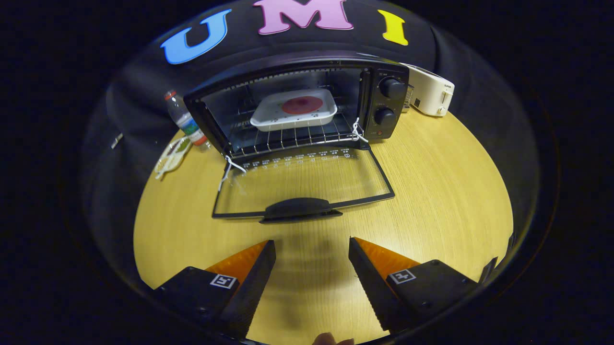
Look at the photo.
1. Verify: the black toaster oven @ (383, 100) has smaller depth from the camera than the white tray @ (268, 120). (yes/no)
Yes
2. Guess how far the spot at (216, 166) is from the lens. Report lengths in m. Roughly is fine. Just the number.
0.31
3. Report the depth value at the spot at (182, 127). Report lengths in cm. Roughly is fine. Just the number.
25
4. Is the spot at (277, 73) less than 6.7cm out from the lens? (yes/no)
No
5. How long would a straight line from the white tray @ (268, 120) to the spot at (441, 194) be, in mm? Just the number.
341
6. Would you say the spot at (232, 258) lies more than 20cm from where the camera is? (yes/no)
No
